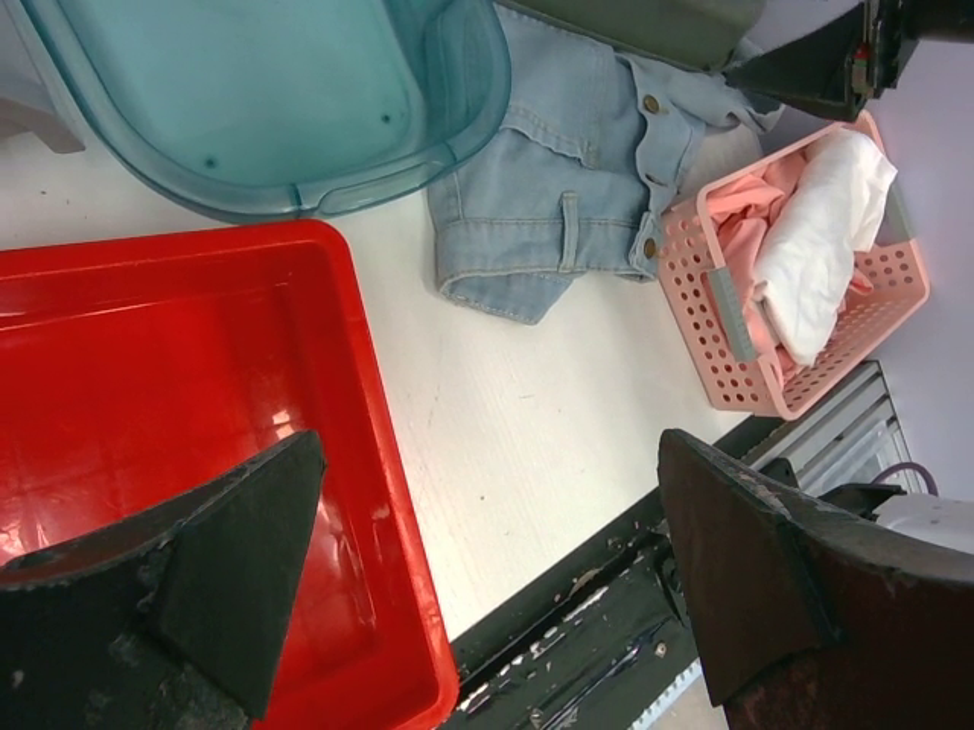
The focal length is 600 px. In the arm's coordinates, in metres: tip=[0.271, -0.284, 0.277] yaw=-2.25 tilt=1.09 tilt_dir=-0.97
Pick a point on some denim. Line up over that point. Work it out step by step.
Denim: at (566, 193)
Where the gripper would land: (294, 443)
Error right in the picture ≈ 0.183 m
Error up in the picture ≈ 0.185 m
Picture right, in the arm's axes = (cos(yaw), sin(yaw)) = (cos(-2.25), sin(-2.25)) = (-0.628, -0.778)
Picture up, in the arm's axes = (-sin(yaw), cos(yaw)) = (0.778, -0.628)
Move = error right * picture right + error up * picture up = 0.183 * (-0.628, -0.778) + 0.185 * (0.778, -0.628) = (0.029, -0.259) m
Target = tip + move = (0.271, -0.284) + (0.029, -0.259) = (0.300, -0.543) m
Length of the move = sqrt(0.029^2 + (-0.259)^2) = 0.261 m
Already lined up (within 0.02 m)? 0.261 >= 0.02, so no
